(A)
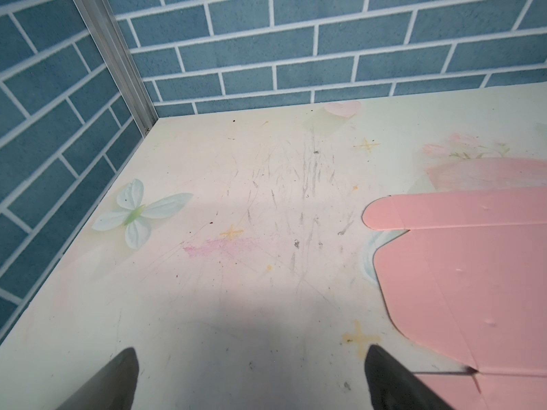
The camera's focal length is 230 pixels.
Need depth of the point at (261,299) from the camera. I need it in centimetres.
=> Around 18.2 centimeters.
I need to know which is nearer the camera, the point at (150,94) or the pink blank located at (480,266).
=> The pink blank located at (480,266).
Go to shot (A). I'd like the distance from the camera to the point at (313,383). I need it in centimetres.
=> Around 14.3 centimeters.
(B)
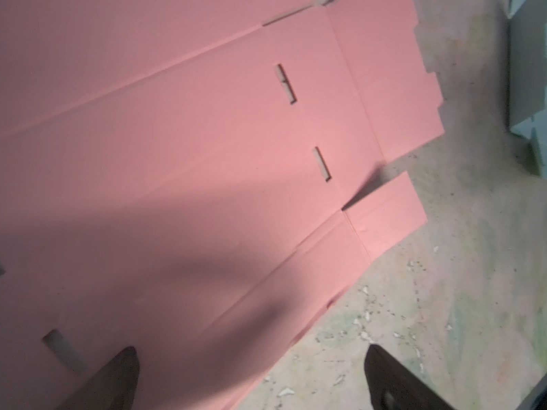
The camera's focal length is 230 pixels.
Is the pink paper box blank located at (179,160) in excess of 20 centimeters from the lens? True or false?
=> False.
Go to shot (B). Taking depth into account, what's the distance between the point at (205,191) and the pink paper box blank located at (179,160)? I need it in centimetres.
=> Around 1.8 centimeters.
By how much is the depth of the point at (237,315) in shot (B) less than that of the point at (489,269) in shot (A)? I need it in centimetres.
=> 7.9 centimeters.
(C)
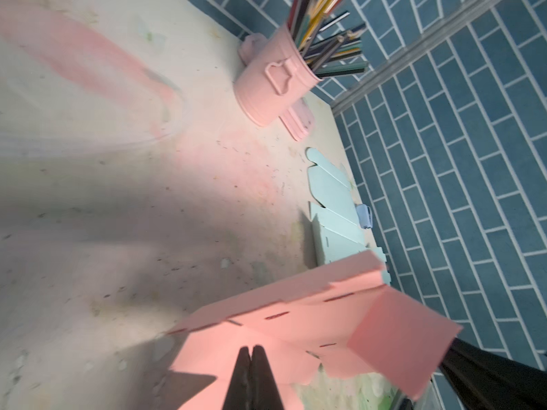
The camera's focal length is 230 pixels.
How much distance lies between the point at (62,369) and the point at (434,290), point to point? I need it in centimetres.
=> Around 79.1 centimeters.
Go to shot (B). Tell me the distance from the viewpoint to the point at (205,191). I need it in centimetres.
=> Around 10.8 centimeters.
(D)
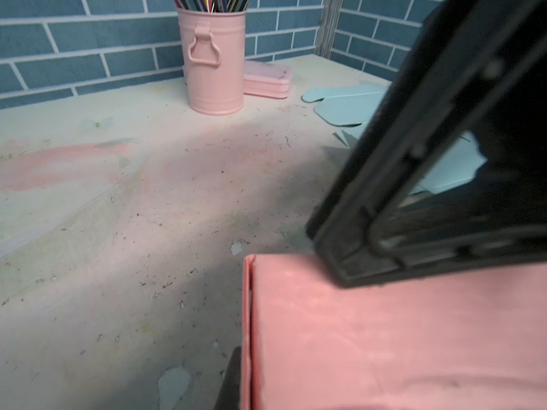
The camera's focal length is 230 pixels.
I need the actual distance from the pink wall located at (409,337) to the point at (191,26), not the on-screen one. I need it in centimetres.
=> Around 37.3 centimeters.
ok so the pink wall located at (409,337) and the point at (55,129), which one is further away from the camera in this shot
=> The point at (55,129).
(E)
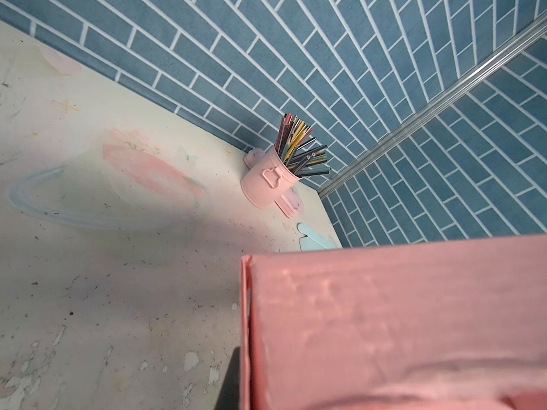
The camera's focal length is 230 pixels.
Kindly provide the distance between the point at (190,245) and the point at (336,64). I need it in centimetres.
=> Around 52.6 centimeters.
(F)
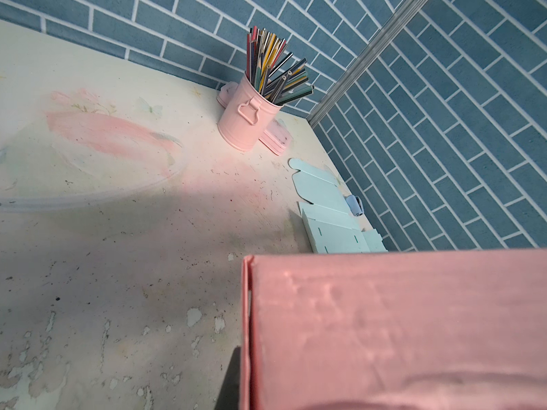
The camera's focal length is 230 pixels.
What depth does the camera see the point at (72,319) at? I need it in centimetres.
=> Around 19.2 centimeters.
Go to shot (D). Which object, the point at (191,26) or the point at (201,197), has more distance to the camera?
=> The point at (191,26).
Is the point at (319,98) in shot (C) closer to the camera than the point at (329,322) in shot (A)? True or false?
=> False.
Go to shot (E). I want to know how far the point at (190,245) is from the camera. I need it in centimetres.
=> Around 34.5 centimeters.
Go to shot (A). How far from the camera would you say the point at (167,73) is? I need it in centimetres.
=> Around 41.0 centimeters.
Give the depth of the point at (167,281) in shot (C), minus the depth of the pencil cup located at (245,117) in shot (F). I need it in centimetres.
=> -25.3 centimeters.
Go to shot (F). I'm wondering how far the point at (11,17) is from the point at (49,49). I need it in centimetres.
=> Around 8.1 centimeters.
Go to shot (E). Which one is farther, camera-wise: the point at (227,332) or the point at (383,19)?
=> The point at (383,19).
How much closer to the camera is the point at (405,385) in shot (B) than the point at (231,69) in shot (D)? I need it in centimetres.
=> 27.4 centimeters.
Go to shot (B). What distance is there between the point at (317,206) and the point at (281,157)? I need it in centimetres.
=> Around 3.4 centimeters.
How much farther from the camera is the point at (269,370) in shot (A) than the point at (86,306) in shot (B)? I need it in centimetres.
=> 6.7 centimeters.
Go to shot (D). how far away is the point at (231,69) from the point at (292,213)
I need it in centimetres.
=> Around 23.4 centimeters.
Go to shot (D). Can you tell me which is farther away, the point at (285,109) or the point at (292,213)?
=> The point at (285,109).
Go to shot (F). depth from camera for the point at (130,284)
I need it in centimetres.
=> Around 23.9 centimeters.
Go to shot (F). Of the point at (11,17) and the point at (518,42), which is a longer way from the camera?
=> The point at (518,42).
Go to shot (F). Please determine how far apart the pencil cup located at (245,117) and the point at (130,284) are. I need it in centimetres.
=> Around 34.3 centimeters.
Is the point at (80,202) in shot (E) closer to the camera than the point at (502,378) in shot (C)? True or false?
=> False.
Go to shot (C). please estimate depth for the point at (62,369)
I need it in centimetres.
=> Around 13.2 centimeters.
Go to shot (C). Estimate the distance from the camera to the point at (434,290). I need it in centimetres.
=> Around 66.2 centimeters.
